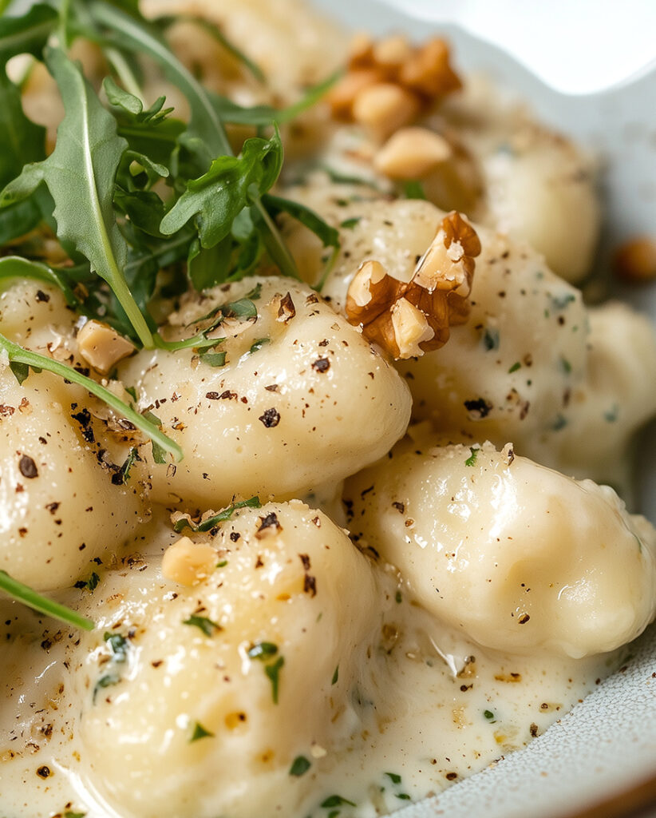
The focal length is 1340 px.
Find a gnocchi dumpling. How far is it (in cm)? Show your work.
Position in the image: (267, 399)
Edge pixels: (142, 406), (397, 376)
Size in the image = √((397 − 142)² + (406 − 376)²) = 257 px
Actual size ≈ 2.8 cm
Depth = focal length × actual size / size in the image = 1340 × 2.8 / 257 = 14.6 cm
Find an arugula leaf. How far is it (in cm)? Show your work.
Position in the image: (227, 190)
Edge pixels: (166, 234), (280, 142)
Size in the image = √((280 − 166)² + (234 − 142)²) = 146 px
Actual size ≈ 1.6 cm
Depth = focal length × actual size / size in the image = 1340 × 1.6 / 146 = 14.7 cm
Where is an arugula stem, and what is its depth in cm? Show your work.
Position in the image: (130, 307)
Edge pixels: (108, 256), (151, 348)
Size in the image = √((151 − 108)² + (348 − 256)²) = 102 px
Actual size ≈ 1.1 cm
Depth = focal length × actual size / size in the image = 1340 × 1.1 / 102 = 14.5 cm
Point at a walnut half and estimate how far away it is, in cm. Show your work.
Position in the image: (420, 296)
Edge pixels: (366, 337), (479, 240)
Size in the image = √((479 − 366)² + (337 − 240)²) = 149 px
Actual size ≈ 1.7 cm
Depth = focal length × actual size / size in the image = 1340 × 1.7 / 149 = 15.3 cm
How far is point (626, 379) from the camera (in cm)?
17.8
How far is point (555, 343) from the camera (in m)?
0.17
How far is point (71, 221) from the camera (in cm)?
14.9
